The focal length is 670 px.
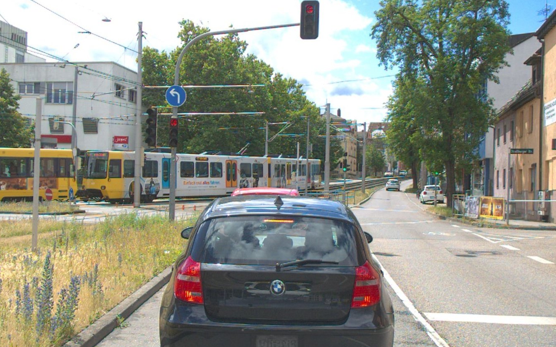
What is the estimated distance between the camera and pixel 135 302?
7.92 meters

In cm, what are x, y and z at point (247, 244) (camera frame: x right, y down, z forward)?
(-23, 51, 502)

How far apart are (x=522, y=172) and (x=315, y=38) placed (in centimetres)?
2271

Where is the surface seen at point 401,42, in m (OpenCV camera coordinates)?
(7.14, -7.24, 39.31)

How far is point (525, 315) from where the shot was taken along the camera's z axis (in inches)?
327

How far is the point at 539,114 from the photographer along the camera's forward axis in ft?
108

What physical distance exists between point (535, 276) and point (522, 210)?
26.0m

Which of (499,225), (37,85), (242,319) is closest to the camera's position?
(242,319)

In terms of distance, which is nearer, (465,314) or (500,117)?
(465,314)

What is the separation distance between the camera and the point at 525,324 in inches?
307

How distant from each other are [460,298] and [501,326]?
1941mm

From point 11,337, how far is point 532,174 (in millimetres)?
33181

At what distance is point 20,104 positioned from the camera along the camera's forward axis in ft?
229

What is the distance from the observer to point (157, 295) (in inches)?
356

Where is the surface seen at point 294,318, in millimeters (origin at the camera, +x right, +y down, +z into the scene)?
(101, 883, 4276)

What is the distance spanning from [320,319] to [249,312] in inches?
18.4

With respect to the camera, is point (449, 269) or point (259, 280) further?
point (449, 269)

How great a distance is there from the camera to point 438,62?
36697mm

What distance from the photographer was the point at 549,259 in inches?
594

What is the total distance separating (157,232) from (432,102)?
2789cm

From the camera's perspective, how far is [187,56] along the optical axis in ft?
253

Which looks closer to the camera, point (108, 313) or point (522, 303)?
point (108, 313)

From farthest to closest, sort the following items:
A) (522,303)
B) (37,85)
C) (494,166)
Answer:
(37,85)
(494,166)
(522,303)
